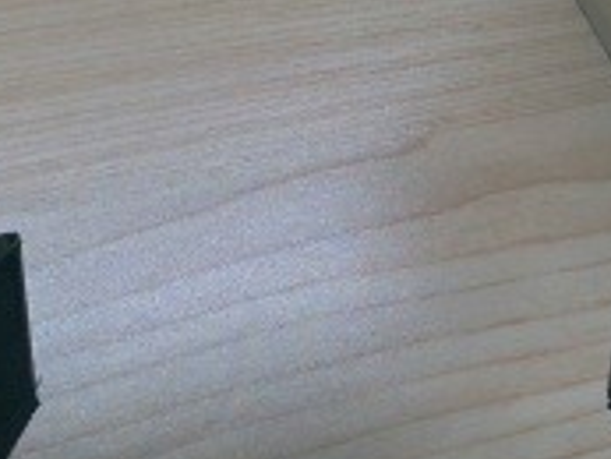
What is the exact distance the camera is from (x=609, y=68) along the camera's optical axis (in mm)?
193

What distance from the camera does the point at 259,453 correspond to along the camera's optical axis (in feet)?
0.42

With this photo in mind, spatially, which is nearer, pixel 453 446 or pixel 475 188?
pixel 453 446

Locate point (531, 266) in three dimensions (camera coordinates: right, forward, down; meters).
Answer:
(0.046, 0.160, 0.008)

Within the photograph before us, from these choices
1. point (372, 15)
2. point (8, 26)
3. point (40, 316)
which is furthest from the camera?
point (372, 15)

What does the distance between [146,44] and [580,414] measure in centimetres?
11.5

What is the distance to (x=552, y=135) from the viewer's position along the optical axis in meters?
0.18

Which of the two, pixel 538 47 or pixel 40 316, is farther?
pixel 538 47

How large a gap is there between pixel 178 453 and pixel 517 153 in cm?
9.9

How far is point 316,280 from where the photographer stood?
147 millimetres

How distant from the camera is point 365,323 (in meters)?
0.14

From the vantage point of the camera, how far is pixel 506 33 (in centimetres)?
19.1

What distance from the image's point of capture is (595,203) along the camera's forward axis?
17.2 cm

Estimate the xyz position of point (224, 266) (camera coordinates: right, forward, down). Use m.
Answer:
(-0.015, 0.143, 0.007)

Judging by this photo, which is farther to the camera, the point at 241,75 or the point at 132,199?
the point at 241,75

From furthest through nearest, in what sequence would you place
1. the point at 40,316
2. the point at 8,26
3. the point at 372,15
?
the point at 372,15 > the point at 8,26 > the point at 40,316

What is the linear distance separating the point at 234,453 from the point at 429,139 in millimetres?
81

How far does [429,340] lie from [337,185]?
3.6 cm

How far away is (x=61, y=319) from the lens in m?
0.13

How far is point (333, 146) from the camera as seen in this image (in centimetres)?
16.2

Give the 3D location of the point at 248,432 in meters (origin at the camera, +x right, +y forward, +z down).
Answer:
(-0.010, 0.130, 0.035)
